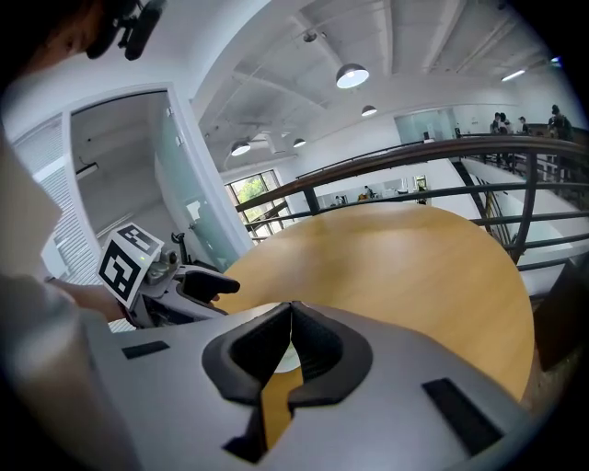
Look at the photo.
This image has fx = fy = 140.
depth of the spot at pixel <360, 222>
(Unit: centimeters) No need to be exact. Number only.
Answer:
55
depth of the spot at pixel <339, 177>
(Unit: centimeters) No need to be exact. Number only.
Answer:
71
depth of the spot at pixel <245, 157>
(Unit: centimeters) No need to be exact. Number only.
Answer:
479
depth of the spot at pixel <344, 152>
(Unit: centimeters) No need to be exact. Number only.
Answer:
586
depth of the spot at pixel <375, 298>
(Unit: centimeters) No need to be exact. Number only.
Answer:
24
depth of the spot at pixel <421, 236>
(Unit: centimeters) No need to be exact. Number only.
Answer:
32
